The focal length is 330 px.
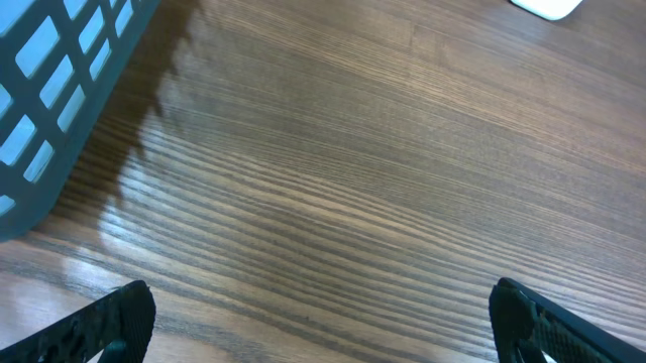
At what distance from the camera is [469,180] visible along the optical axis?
296 millimetres

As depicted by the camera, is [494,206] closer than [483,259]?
No

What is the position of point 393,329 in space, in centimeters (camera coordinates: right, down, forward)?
(4.8, 10.2, 22.7)

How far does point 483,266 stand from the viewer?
26.4 centimetres

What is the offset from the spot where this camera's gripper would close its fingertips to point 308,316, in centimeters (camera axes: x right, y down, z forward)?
(-0.9, 5.5, 12.1)

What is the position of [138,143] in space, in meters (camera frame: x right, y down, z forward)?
(-0.132, -0.027, 0.233)

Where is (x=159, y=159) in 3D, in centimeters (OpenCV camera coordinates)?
(-11.7, -1.6, 23.2)

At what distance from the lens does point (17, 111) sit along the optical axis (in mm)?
134

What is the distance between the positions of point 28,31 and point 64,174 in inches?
4.09

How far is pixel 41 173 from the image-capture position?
0.546 feet

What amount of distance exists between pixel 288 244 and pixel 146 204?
9.9cm

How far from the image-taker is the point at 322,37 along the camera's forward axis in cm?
32.0

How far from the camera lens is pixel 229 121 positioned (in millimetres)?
258

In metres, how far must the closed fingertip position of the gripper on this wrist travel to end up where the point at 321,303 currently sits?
0.135

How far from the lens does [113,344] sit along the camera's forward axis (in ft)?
0.260

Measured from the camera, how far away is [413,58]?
341mm

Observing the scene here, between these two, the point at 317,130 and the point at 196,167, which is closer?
the point at 196,167

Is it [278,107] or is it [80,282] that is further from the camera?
[278,107]

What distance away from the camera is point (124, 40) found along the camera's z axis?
0.222m

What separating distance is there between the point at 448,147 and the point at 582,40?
0.322m

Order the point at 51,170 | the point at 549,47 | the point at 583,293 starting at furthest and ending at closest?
the point at 549,47 → the point at 583,293 → the point at 51,170

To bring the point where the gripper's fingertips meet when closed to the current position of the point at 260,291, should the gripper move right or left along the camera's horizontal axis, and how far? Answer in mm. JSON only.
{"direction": "left", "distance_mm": 40}

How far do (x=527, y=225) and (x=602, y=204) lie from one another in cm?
10.5

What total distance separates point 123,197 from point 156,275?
0.058 meters

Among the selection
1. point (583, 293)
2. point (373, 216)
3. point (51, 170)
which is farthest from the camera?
point (583, 293)

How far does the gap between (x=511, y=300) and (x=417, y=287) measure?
6.58 inches

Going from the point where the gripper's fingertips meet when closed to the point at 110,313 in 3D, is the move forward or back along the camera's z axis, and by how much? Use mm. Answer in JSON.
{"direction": "back", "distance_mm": 20}
